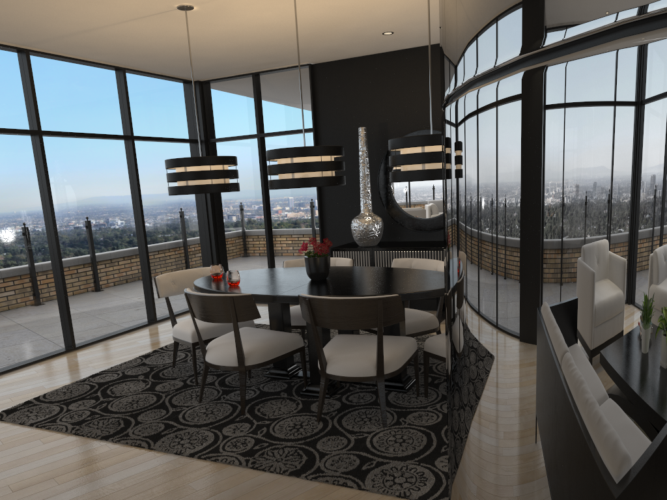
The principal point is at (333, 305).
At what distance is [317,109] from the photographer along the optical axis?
21.1 ft

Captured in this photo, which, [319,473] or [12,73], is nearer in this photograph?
[319,473]

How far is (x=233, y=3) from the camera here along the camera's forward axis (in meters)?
4.12

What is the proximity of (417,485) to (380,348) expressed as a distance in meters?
0.85

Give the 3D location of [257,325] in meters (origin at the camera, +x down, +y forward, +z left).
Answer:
(0.21, 6.07, 0.80)

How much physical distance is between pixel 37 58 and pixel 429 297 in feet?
13.9

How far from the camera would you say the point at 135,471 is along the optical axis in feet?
10.0

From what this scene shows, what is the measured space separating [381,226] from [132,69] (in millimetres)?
3099

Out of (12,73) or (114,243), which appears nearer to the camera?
(12,73)

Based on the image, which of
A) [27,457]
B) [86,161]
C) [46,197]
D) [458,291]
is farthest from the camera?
[86,161]

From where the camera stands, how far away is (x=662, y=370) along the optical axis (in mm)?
228

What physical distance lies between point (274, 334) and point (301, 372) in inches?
22.4

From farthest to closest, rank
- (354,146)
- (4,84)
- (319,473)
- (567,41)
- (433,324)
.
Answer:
(354,146) > (4,84) > (433,324) > (319,473) > (567,41)

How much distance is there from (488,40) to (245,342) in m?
3.62

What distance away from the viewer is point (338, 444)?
3.18 meters

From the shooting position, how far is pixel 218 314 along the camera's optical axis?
11.8 ft

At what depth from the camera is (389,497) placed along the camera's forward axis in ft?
8.71

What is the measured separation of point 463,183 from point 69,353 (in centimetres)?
578

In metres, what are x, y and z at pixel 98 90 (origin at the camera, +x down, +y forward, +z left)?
(-2.15, 5.74, 2.35)

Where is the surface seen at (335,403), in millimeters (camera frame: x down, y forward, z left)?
(652, 3790, -15)

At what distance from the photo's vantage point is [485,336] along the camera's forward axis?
1.11 feet

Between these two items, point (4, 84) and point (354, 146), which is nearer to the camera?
point (4, 84)

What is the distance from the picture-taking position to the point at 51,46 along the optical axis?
4.98m
